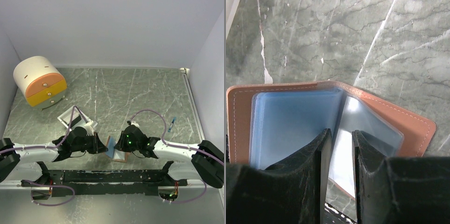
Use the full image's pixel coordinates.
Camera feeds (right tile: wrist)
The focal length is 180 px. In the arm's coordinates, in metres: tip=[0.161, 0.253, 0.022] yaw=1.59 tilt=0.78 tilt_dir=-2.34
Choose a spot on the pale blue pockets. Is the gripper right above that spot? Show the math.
Pale blue pockets: pixel (289, 126)
Spot straight below the gripper: (350, 127)
Error right in the image ≈ -0.020 m
Error up in the image ≈ 0.013 m
Image right, in the arm's axes = (cos(yaw), sin(yaw)) = (cos(1.59), sin(1.59)) = (-0.019, 1.000)
Image up, in the arm's axes = (-sin(yaw), cos(yaw)) = (-1.000, -0.019)
Move = error right · image right + error up · image up = -0.020 · (-0.019, 1.000) + 0.013 · (-1.000, -0.019) = (-0.013, -0.020) m
Target = tip + move = (0.161, 0.253) + (-0.013, -0.020) = (0.148, 0.233) m
Length of the move = √((-0.013)² + (-0.020)²) = 0.024 m
Lined up (within 0.02 m)? 0.024 ≥ 0.02, so no
